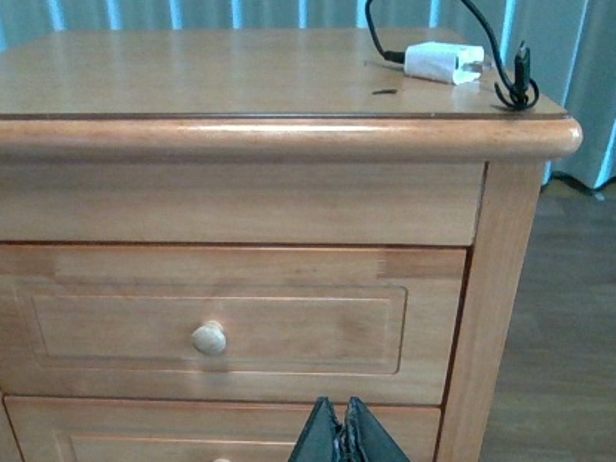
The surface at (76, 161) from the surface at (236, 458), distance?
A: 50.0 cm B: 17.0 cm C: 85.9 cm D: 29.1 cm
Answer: D
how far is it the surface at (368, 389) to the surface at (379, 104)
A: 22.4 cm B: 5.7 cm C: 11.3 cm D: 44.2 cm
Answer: A
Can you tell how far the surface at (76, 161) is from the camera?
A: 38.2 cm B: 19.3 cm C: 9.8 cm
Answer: A
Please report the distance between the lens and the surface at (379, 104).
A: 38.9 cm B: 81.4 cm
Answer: A
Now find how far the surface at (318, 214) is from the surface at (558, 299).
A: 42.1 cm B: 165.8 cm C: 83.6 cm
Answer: C
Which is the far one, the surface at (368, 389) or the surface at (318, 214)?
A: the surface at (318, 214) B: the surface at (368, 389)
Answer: B
